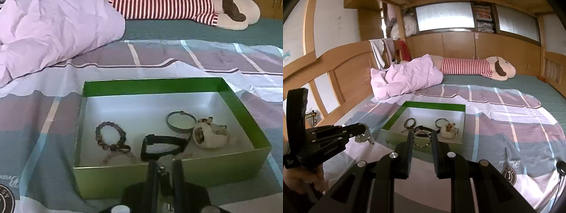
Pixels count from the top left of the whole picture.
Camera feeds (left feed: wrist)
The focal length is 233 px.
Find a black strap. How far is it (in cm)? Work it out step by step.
Pixel: (163, 144)
Endpoints: (141, 147), (184, 150)
Size in the image = √((184 - 141)² + (150 - 147)²) = 43 px
Actual size ≈ 7.1 cm
Depth = focal length · actual size / size in the image = 233 · 7.1 / 43 = 38.5 cm
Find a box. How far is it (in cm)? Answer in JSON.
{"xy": [226, 171], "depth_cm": 31.2}
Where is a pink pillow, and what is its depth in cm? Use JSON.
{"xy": [42, 29], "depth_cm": 55.1}
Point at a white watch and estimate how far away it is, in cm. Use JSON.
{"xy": [210, 134], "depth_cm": 37.0}
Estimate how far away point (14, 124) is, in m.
0.39
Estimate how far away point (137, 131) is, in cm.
41.5
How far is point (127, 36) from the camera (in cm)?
82.3
